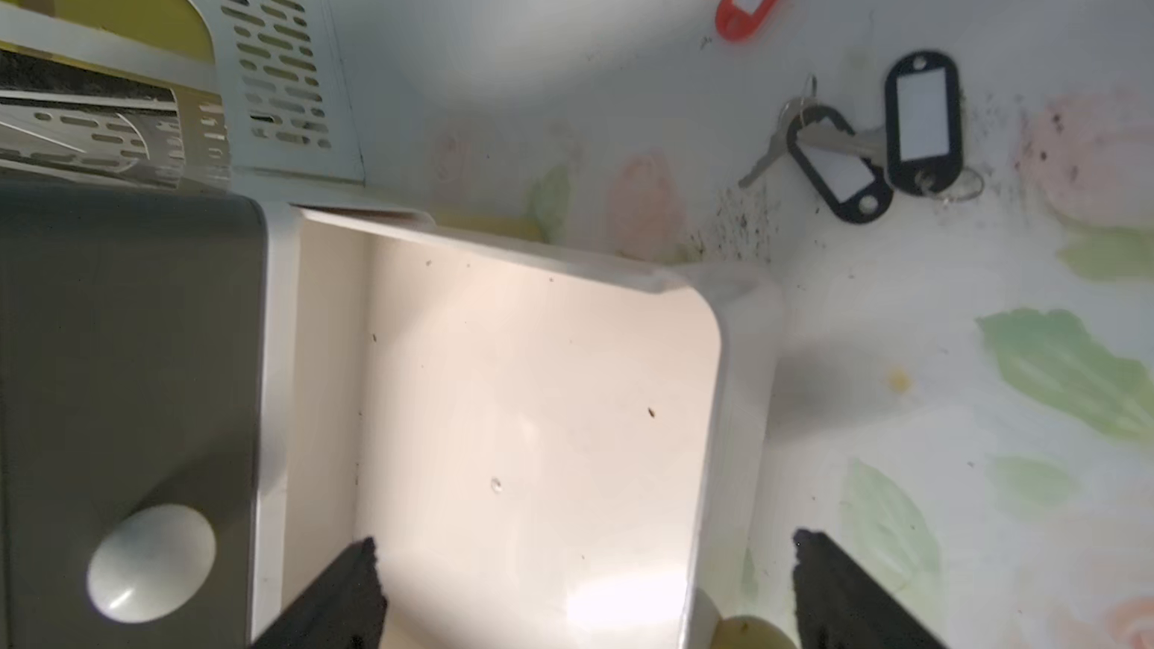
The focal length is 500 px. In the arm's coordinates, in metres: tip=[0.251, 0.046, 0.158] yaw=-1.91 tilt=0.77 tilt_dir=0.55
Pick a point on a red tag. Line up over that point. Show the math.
Red tag: pixel (748, 1)
Spot straight below the gripper: (791, 398)
Error right in the picture ≈ -0.017 m
Error up in the picture ≈ 0.160 m
Picture right, in the arm's axes = (cos(yaw), sin(yaw)) = (cos(-1.91), sin(-1.91)) = (-0.333, -0.943)
Picture up, in the arm's axes = (-sin(yaw), cos(yaw)) = (0.943, -0.333)
Move = error right × picture right + error up × picture up = -0.017 × (-0.333, -0.943) + 0.160 × (0.943, -0.333) = (0.157, -0.037) m
New position = tip + move = (0.251, 0.046) + (0.157, -0.037) = (0.408, 0.009) m
Distance to move = √(0.157² + (-0.037)²) = 0.161 m
Lined up already (within 0.02 m)? 0.161 ≥ 0.02, so no
